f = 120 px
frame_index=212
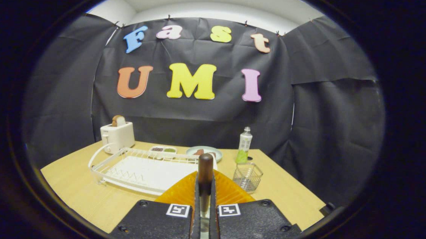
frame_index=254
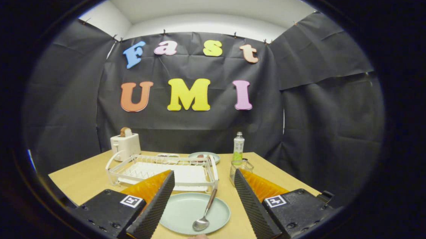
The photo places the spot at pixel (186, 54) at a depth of 93.2 centimeters.
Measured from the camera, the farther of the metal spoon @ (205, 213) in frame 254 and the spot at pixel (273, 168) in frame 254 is the spot at pixel (273, 168) in frame 254.
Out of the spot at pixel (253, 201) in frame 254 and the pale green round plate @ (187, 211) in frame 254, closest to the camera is the spot at pixel (253, 201) in frame 254.
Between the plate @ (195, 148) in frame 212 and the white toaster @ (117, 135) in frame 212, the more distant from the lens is the plate.
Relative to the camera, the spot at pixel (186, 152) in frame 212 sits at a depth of 60.4 centimeters.
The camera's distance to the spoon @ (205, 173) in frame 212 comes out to 9.8 centimeters.
